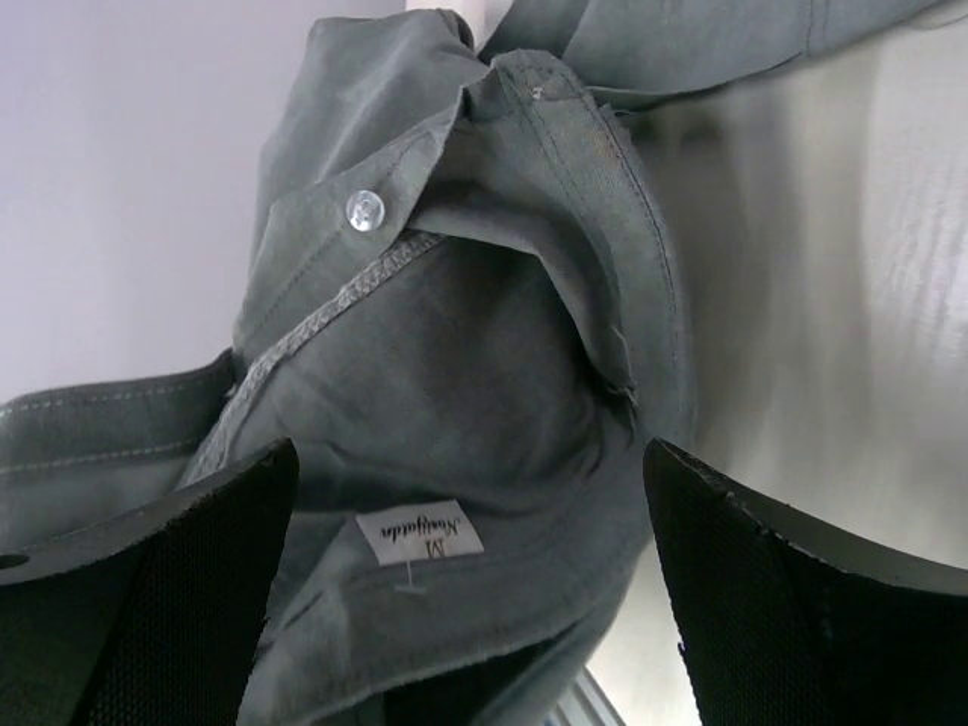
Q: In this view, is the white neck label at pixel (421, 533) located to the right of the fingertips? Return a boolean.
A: False
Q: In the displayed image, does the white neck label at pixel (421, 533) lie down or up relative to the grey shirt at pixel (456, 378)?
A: Down
